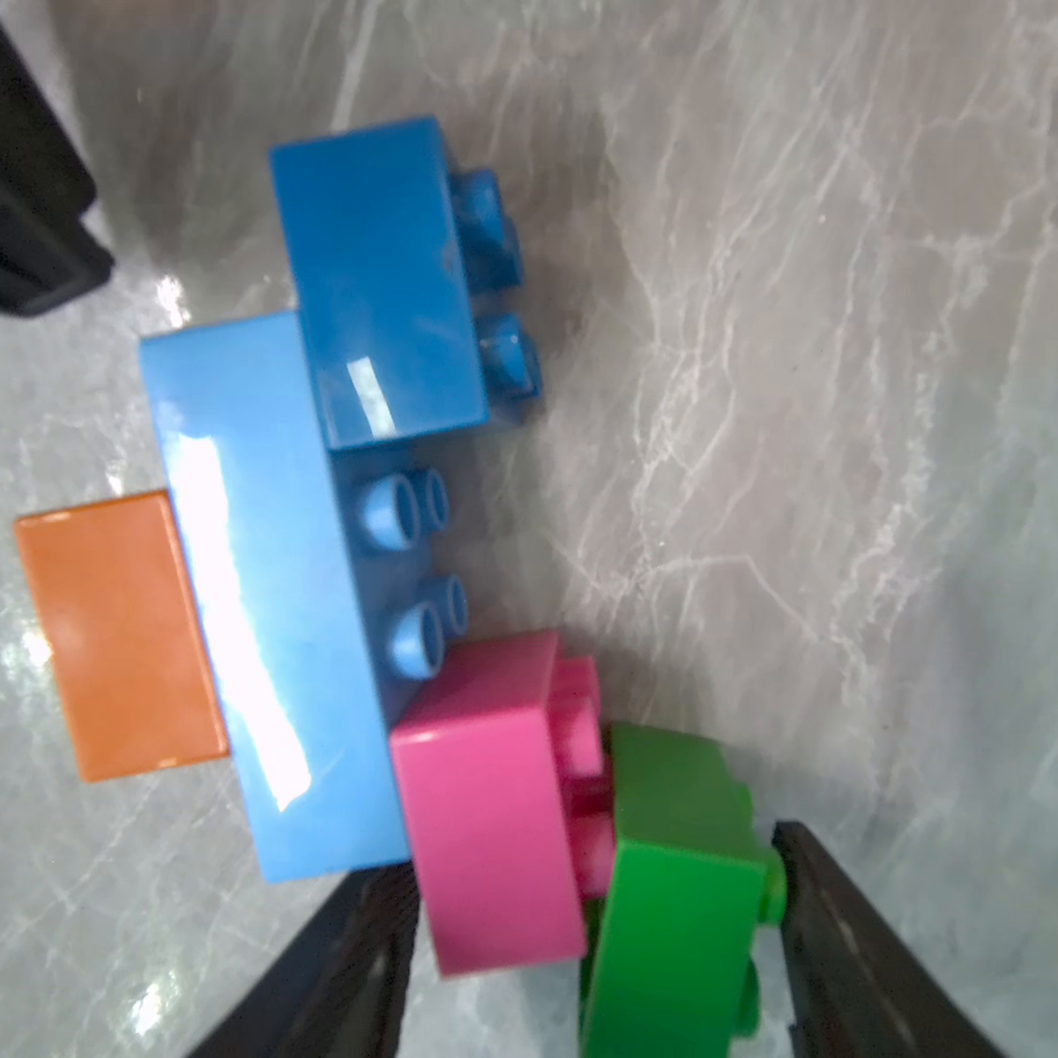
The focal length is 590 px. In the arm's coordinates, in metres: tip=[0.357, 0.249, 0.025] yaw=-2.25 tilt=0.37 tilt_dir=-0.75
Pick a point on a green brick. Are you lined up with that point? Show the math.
Green brick: pixel (670, 994)
Spot straight below the gripper: (600, 854)
Offset right in the image ≈ 0.009 m
Offset up in the image ≈ -0.004 m
Image right, in the arm's axes = (cos(yaw), sin(yaw)) = (cos(-2.25), sin(-2.25)) = (-0.628, -0.778)
Image up, in the arm's axes = (-sin(yaw), cos(yaw)) = (0.778, -0.628)
Move = offset right * image right + offset up * image up = 0.009 * (-0.628, -0.778) + (-0.004) * (0.778, -0.628) = (-0.009, -0.004) m
Goal = tip + move = (0.357, 0.249) + (-0.009, -0.004) = (0.348, 0.245) m
Length of the move = sqrt((-0.009)^2 + (-0.004)^2) = 0.010 m
Lined up (within 0.02 m)? 0.010 < 0.02, so yes
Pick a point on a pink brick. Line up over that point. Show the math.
Pink brick: pixel (500, 762)
Spot straight below the gripper: (600, 854)
Offset right in the image ≈ -0.012 m
Offset up in the image ≈ 0.025 m
Image right, in the arm's axes = (cos(yaw), sin(yaw)) = (cos(-2.25), sin(-2.25)) = (-0.628, -0.778)
Image up, in the arm's axes = (-sin(yaw), cos(yaw)) = (0.778, -0.628)
Move = offset right * image right + offset up * image up = -0.012 * (-0.628, -0.778) + 0.025 * (0.778, -0.628) = (0.027, -0.006) m
Goal = tip + move = (0.357, 0.249) + (0.027, -0.006) = (0.384, 0.243) m
Length of the move = sqrt(0.027^2 + (-0.006)^2) = 0.028 m
Already lined up (within 0.02 m)? 0.028 >= 0.02, so no
